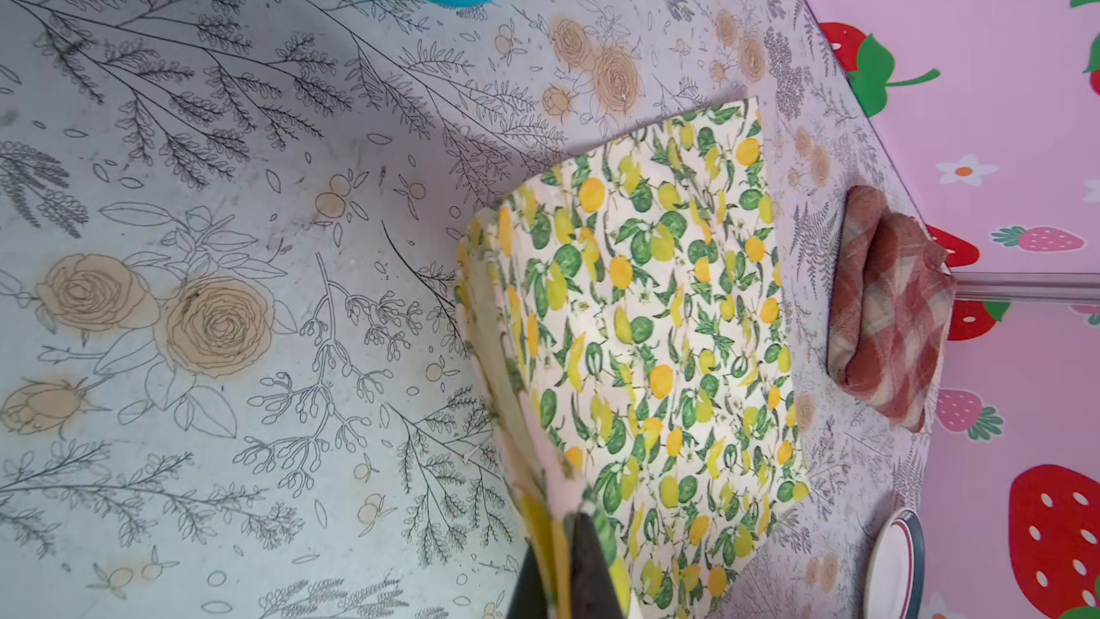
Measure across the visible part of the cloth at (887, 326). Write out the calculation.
True span ~ 19.9 cm
Edges: (874, 408), (905, 215)
Apparent span = sqrt((905 - 874)**2 + (408 - 215)**2) = 195 px
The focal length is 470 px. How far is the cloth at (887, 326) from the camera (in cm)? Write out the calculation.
Depth = focal length * true span / apparent span = 470 * 19.9 / 195 = 48.0 cm
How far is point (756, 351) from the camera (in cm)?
40.7
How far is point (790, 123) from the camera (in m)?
0.463
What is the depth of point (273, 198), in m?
0.209
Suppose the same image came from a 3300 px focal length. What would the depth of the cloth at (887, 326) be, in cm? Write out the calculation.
Depth = focal length * true span / apparent span = 3300 * 19.9 / 195 = 336.8 cm
